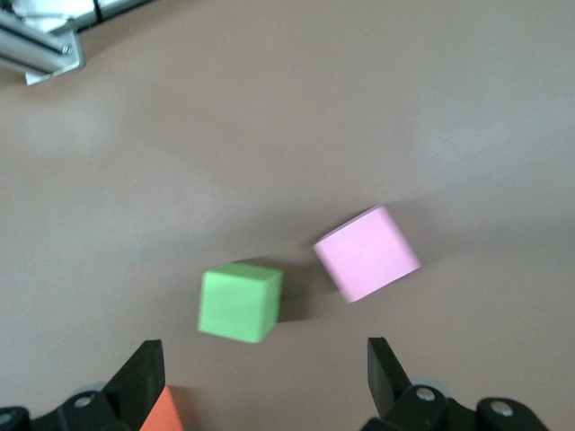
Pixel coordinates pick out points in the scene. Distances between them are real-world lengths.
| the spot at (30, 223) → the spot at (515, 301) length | 56.2 cm. |
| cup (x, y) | Not in the image. |
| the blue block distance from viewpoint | Not in the image. |
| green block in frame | Yep. |
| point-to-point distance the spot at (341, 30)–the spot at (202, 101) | 16.2 cm. |
